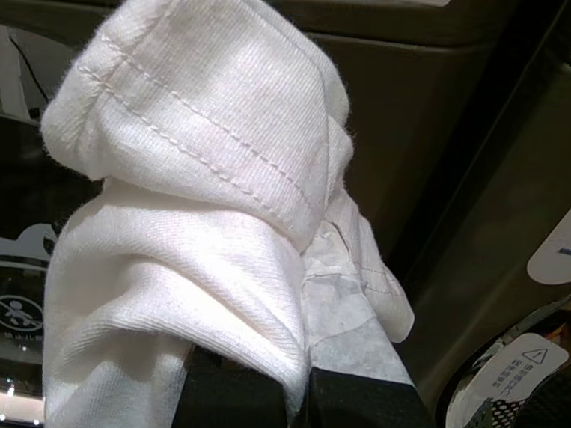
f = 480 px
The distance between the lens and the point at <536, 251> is 376 mm.
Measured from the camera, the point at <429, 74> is 299 mm away.
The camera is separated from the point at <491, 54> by 317 mm.
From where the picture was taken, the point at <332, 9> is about 266 mm away.
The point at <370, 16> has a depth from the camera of 271 mm.
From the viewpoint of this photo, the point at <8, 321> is 444 mm away.
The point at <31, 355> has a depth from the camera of 488 mm.
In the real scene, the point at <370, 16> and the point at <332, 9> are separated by 21 mm, point to point.
